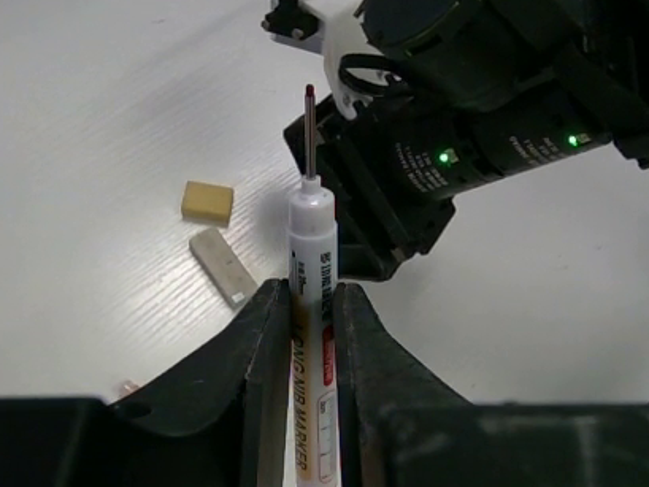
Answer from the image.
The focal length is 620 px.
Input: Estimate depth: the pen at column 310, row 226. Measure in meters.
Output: About 0.134 m from the camera.
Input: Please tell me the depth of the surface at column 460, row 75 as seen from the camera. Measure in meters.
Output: Depth: 0.235 m.
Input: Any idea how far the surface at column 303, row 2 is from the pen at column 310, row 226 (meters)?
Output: Best guess: 0.207 m.
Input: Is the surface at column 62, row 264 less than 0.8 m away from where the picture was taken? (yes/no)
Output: Yes
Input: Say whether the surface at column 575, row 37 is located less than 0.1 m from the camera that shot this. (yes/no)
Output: No
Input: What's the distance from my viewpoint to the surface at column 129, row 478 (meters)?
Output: It's about 0.046 m away.
